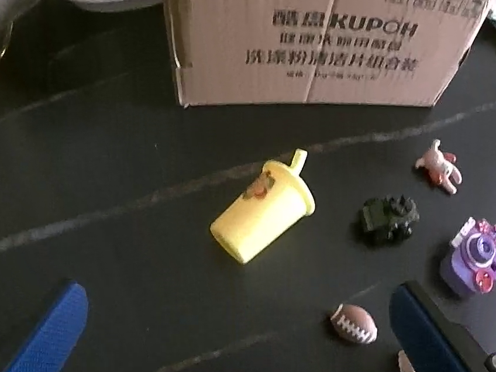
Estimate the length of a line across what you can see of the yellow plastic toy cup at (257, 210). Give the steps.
Physical size ≈ 6.0 cm
Opposite edges: (218, 241), (301, 178)
Apparent size = √((301 − 218)² + (241 − 178)²) = 104 px
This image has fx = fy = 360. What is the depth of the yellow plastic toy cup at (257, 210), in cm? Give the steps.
Distance from the camera = focal length × physical size ÷ apparent size = 360 × 6.0 ÷ 104 = 20.8 cm
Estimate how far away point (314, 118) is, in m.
0.286
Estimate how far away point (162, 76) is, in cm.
30.8
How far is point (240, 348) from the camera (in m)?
0.195
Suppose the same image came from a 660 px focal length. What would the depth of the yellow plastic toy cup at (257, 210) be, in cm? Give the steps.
Distance from the camera = focal length × physical size ÷ apparent size = 660 × 6.0 ÷ 104 = 38.1 cm
